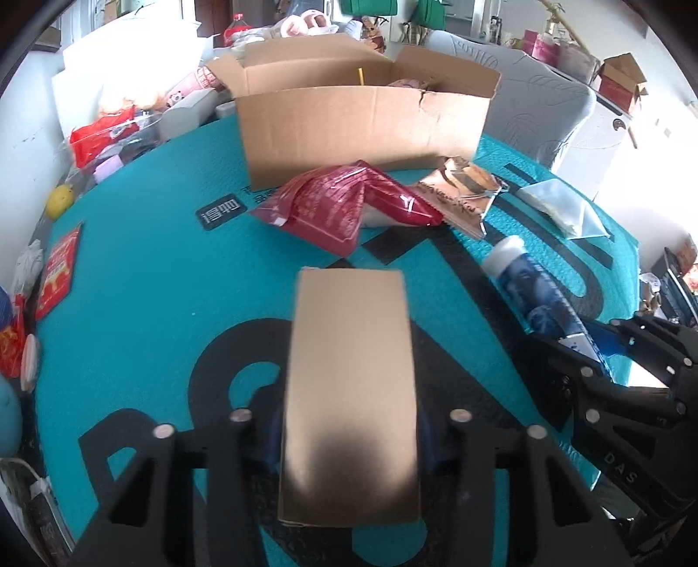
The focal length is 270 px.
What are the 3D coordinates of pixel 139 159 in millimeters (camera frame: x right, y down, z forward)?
(-310, -201, 269)

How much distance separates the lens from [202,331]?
13.5 centimetres

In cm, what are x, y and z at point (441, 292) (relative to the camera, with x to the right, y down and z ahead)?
(5.7, -0.2, 15.5)

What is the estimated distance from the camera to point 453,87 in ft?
0.735

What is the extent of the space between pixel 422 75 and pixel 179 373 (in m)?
0.419

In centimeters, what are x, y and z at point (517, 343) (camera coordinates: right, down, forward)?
(10.2, 2.9, 13.6)

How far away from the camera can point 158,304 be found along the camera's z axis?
0.474ft

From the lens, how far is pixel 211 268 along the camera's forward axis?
0.162 metres

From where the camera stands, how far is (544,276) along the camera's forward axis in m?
0.125

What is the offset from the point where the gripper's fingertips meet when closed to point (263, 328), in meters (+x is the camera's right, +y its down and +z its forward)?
(-0.045, -0.017, 0.008)

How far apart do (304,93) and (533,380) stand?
0.236 m

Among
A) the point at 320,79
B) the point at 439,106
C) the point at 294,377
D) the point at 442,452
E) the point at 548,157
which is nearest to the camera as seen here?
the point at 442,452

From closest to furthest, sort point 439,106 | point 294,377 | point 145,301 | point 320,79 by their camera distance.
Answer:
point 294,377 → point 145,301 → point 439,106 → point 320,79

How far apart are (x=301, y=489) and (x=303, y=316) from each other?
65 mm

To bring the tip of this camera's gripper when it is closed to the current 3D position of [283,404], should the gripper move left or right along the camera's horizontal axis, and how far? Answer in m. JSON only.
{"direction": "left", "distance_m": 0.022}

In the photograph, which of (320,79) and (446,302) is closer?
(446,302)

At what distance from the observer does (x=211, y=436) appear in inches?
2.63

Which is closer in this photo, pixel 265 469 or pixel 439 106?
pixel 265 469

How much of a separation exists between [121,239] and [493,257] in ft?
0.992

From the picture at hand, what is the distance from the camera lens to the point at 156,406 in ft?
0.354

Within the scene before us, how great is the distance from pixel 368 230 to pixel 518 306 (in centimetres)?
11.2

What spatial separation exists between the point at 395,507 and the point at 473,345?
0.322 ft

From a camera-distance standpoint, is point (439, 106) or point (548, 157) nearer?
point (439, 106)

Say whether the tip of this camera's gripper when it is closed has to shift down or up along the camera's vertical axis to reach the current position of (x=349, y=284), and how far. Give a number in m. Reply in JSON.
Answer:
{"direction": "up", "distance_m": 0.039}

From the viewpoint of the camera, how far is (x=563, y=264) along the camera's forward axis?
177 mm

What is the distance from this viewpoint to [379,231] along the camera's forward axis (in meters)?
0.183

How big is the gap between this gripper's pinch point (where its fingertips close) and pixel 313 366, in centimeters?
4.0
